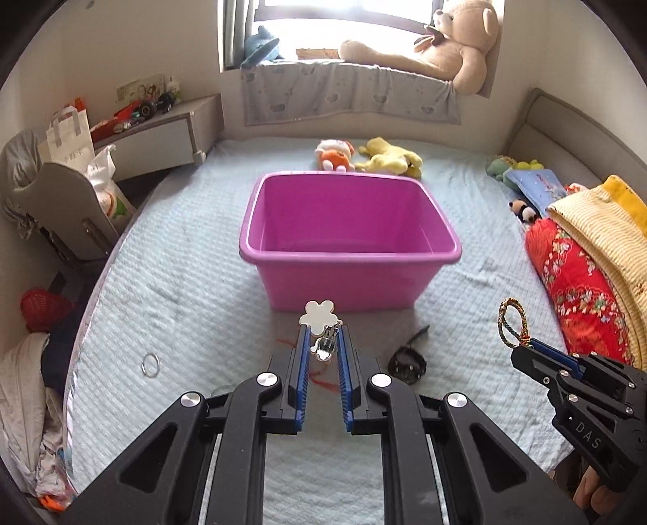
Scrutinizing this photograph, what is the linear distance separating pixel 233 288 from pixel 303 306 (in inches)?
6.58

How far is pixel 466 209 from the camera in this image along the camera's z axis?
786 mm

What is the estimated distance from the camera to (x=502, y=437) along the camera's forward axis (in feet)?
0.147

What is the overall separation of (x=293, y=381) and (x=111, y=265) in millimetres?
750

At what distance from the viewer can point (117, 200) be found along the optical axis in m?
0.640

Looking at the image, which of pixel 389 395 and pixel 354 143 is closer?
pixel 389 395

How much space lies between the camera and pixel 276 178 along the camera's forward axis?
486mm

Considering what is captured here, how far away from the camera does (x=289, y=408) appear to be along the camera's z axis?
70 mm

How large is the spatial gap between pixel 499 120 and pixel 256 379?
1.772 metres

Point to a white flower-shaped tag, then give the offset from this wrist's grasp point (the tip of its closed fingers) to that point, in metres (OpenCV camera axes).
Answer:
(322,315), offset (-0.001, -0.011, -0.001)

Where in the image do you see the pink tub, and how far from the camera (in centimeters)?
[350, 238], 61.7 centimeters

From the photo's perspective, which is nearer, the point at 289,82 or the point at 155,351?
the point at 155,351

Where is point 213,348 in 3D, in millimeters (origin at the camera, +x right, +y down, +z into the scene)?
(-209, 148, 424)

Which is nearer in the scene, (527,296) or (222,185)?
(527,296)

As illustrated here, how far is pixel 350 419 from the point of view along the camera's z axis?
68 mm

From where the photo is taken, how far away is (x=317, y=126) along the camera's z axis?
109.8cm

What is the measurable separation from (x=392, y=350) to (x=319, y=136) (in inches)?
43.34

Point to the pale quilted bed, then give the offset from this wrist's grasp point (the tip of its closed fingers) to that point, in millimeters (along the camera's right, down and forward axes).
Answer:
[182,283], offset (-327, -5, 379)

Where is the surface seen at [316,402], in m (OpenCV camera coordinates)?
(-0.012, 0.221, 0.375)

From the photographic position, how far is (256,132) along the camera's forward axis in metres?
1.085
